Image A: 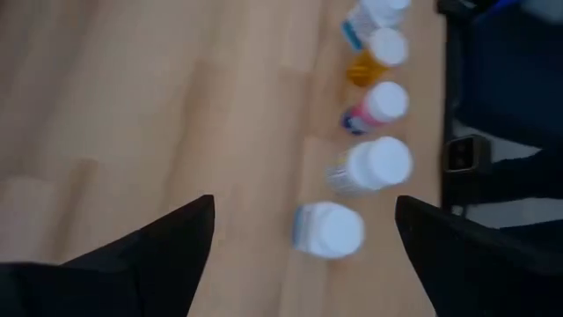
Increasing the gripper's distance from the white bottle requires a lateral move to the left.
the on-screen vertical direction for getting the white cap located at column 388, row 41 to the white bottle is down
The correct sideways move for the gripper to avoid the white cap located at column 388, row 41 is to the left.
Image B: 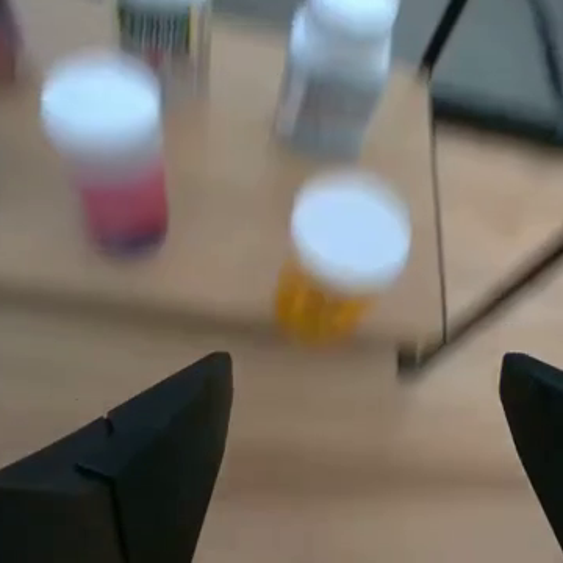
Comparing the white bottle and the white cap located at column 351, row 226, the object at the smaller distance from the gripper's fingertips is the white cap.
